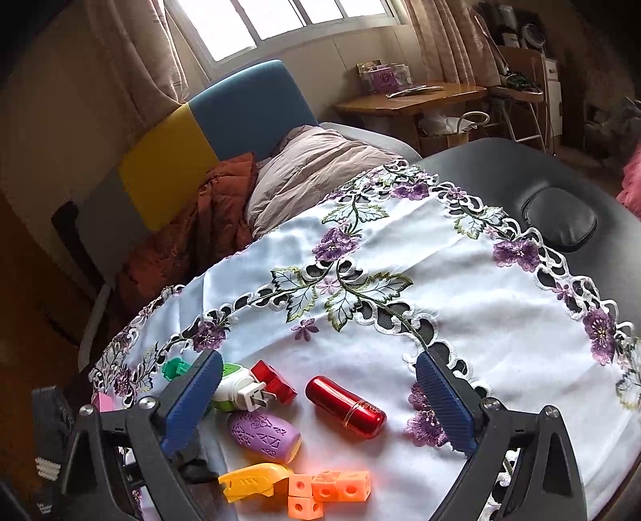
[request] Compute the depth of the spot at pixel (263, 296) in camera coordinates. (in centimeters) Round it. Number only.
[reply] 31
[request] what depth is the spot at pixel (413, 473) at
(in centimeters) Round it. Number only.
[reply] 13
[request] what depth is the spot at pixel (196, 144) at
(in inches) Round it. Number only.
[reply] 27
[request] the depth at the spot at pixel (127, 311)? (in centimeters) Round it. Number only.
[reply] 59
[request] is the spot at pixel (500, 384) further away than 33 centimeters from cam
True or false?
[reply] false
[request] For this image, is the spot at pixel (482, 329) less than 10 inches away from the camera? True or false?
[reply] true
